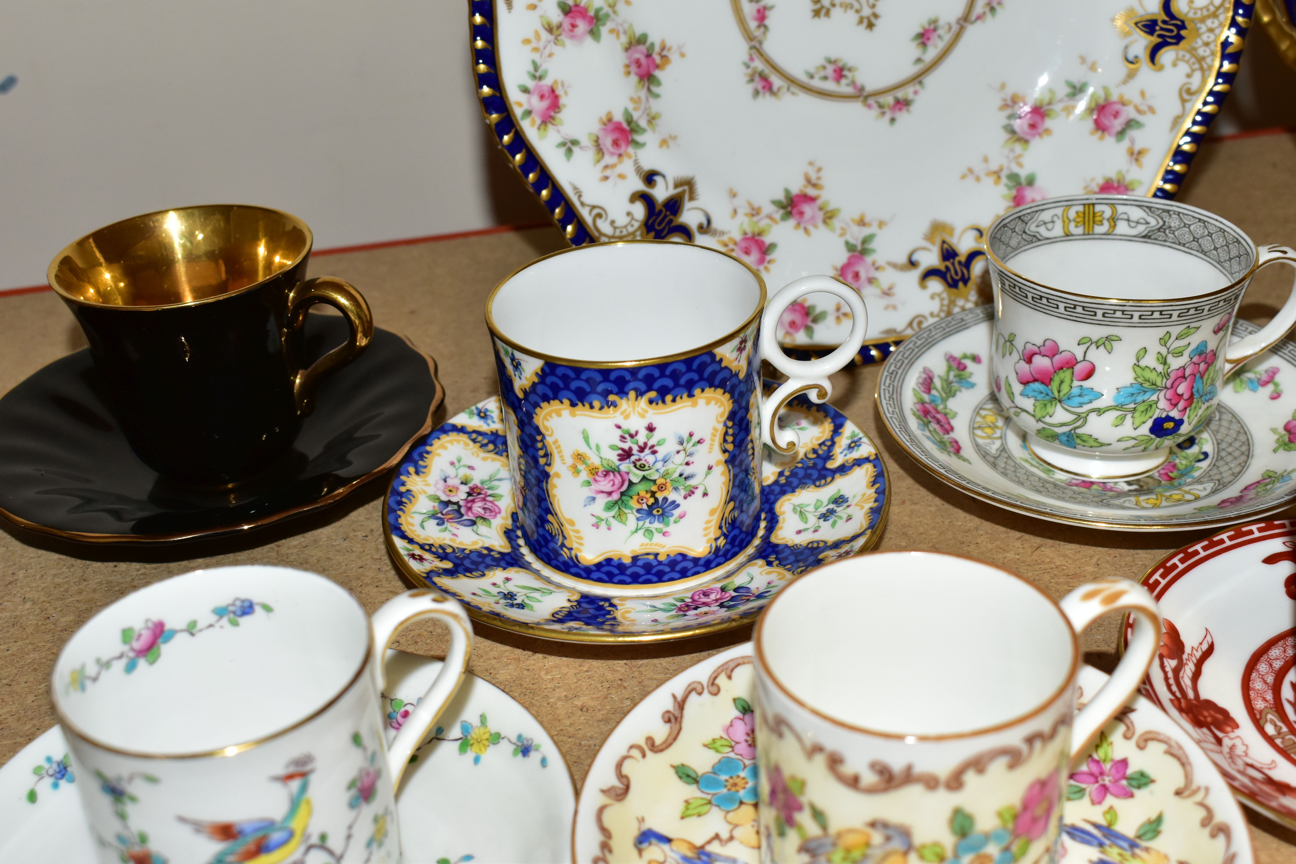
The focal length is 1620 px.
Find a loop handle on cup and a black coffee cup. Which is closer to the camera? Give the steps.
Loop handle on cup: at (445, 676), depth ≈ 29.5 cm
Black coffee cup: at (204, 334), depth ≈ 36.3 cm
Depths: 29.5 < 36.3
Closer to the camera: loop handle on cup
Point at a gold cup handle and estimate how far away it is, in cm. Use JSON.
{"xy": [337, 354], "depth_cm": 39.7}
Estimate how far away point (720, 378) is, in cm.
33.6
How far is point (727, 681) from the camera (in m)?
0.314
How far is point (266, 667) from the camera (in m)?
0.301
